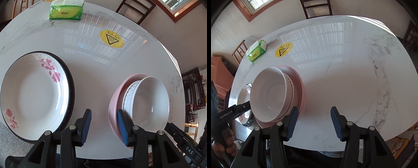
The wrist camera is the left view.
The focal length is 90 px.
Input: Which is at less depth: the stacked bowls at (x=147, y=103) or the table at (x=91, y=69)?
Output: stacked bowls
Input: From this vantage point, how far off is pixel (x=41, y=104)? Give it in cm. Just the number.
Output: 13.8
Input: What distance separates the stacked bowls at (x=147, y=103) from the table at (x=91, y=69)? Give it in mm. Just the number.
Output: 158
